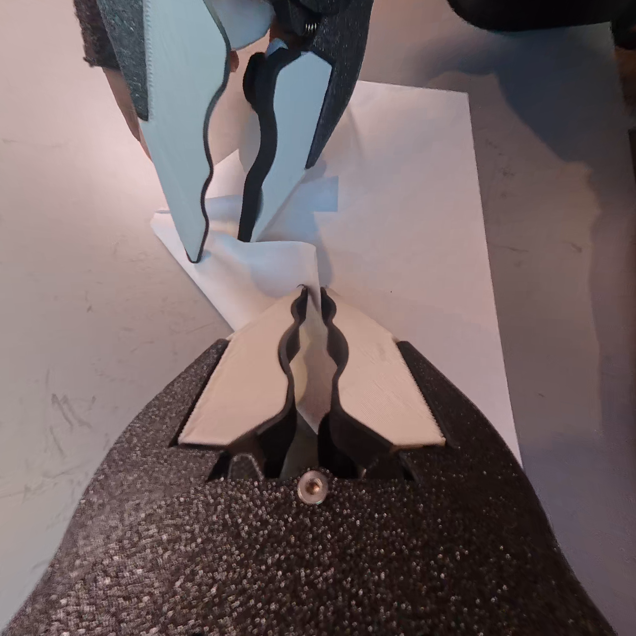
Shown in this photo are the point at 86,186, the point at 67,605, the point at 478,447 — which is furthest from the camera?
the point at 86,186

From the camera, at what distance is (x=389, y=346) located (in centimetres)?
9.5

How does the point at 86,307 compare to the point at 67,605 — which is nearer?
the point at 67,605

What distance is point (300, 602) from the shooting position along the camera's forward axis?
0.128ft

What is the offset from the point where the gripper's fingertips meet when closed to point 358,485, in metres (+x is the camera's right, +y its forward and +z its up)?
(0.008, -0.100, -0.047)

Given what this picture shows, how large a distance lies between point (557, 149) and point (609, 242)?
8.1cm

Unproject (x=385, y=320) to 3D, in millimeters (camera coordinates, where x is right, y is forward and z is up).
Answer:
(41, 162, -2)

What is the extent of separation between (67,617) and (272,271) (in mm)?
140

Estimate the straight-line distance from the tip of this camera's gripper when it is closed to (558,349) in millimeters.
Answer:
152

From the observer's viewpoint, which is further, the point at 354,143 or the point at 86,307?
the point at 354,143

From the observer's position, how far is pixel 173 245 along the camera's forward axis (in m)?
0.17

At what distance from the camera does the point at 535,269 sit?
0.582 ft

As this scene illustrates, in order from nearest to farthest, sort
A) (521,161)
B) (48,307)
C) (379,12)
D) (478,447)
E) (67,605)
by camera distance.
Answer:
(67,605) < (478,447) < (48,307) < (521,161) < (379,12)

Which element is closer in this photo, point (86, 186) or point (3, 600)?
point (3, 600)

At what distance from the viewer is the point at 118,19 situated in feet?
0.26

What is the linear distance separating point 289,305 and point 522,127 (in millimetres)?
241

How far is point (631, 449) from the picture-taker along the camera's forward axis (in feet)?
0.50

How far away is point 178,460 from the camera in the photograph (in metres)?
0.06

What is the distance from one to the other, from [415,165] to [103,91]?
0.23m

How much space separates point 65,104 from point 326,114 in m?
0.20

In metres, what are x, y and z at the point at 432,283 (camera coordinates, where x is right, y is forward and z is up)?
(0.073, 0.171, 0.022)

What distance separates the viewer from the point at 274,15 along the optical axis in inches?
4.25

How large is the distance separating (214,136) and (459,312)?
205 millimetres

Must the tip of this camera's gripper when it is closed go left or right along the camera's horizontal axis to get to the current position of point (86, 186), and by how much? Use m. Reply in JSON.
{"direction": "left", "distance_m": 0.149}

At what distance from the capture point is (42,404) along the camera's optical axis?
13.8cm

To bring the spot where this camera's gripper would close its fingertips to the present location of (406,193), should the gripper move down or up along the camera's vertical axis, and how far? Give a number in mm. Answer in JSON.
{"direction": "up", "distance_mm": 73}

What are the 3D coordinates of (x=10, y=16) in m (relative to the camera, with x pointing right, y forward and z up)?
(-0.235, 0.204, 0.231)
